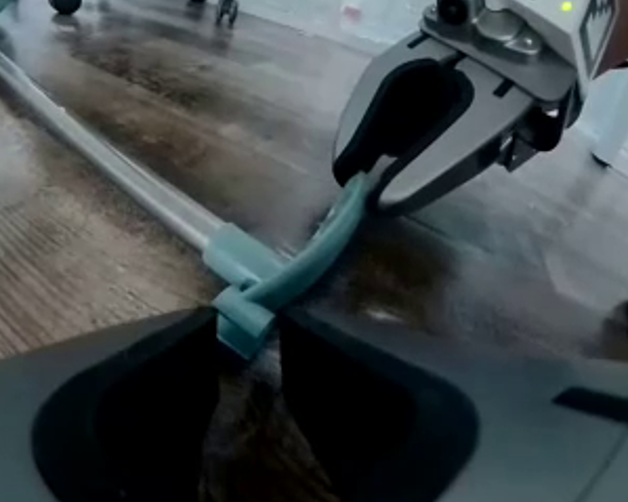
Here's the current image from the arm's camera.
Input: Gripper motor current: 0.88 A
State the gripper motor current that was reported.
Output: 0.88 A
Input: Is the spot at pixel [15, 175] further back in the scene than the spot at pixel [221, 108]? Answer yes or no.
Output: No.
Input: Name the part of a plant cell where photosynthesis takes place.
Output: The chloroplast
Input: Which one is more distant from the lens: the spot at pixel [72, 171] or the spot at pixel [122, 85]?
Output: The spot at pixel [122, 85].
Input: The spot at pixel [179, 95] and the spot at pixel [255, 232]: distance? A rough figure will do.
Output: 19 cm.
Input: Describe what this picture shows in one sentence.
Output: Two robot grippers with black-padded fingers are at a teal fitting on the end of a long, pale pole, above a brown wood-look surface.
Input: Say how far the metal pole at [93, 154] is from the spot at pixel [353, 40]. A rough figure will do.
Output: 96 cm.
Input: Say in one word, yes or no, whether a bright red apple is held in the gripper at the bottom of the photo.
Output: No
